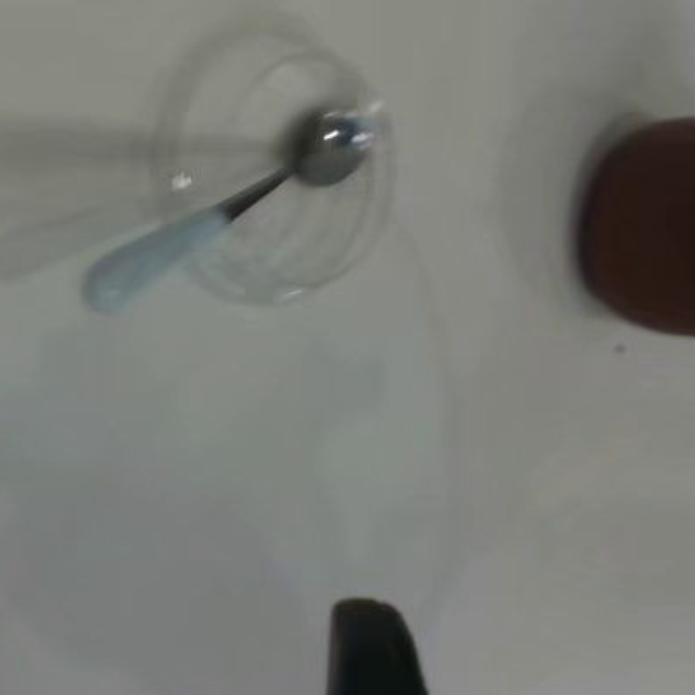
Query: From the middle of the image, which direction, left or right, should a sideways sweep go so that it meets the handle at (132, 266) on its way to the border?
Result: left
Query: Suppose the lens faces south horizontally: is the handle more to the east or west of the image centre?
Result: east
